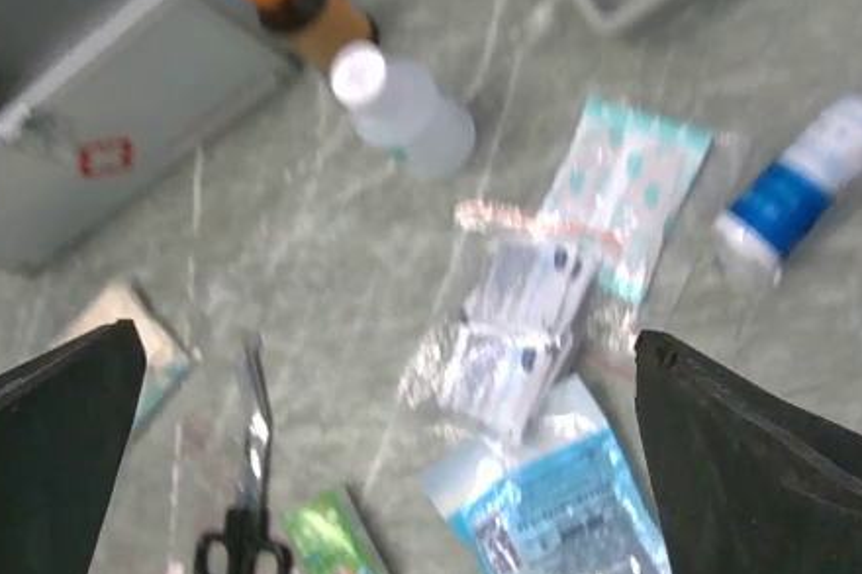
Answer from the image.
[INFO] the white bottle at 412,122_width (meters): 0.044
